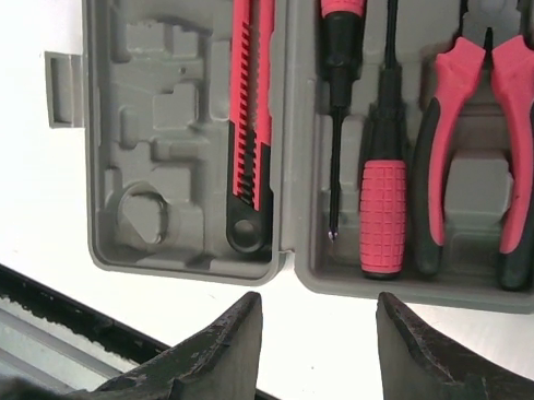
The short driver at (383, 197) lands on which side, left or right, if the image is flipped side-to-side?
Left.

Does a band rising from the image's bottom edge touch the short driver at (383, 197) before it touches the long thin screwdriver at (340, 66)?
Yes.

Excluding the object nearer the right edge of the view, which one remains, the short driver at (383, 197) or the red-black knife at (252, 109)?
The red-black knife.

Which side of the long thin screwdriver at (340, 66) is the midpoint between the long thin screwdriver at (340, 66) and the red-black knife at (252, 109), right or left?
Left.

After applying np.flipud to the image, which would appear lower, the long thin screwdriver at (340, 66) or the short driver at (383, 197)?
The long thin screwdriver.

